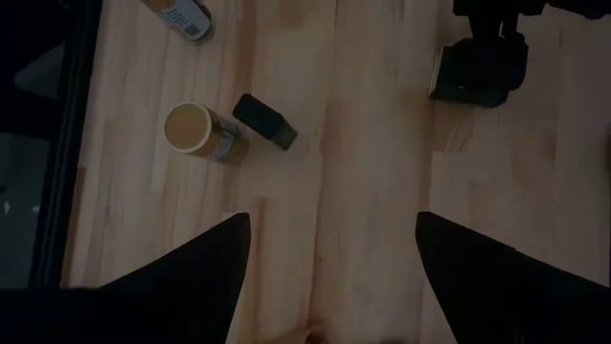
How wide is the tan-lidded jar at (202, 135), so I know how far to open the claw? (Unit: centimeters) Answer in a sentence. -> Side to side, the width of the tan-lidded jar at (202, 135) is about 5.0 centimeters.
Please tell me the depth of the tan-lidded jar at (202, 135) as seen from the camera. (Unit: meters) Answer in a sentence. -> From the lens, the tan-lidded jar at (202, 135) is about 0.328 meters away.
